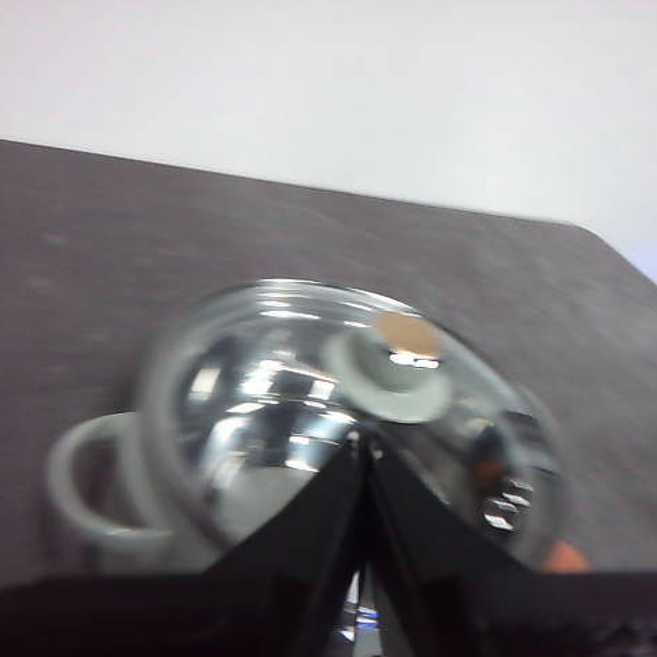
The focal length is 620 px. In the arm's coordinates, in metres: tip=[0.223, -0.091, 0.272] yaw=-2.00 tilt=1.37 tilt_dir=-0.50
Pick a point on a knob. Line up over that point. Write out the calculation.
Knob: at (389, 377)
Where the gripper would land: below the image
Offset right in the image: about 0.043 m
Offset up in the image: about 0.149 m
Image right, in the arm's axes = (cos(yaw), sin(yaw)) = (cos(-2.00), sin(-2.00)) = (-0.416, -0.909)
Image up, in the arm's axes = (-sin(yaw), cos(yaw)) = (0.909, -0.416)
Move = offset right * image right + offset up * image up = 0.043 * (-0.416, -0.909) + 0.149 * (0.909, -0.416) = (0.118, -0.101) m
New position = tip + move = (0.223, -0.091) + (0.118, -0.101) = (0.341, -0.192) m
Distance to move = sqrt(0.118^2 + (-0.101)^2) = 0.155 m
Lined up to begin with (within 0.02 m)? 0.155 >= 0.02, so no
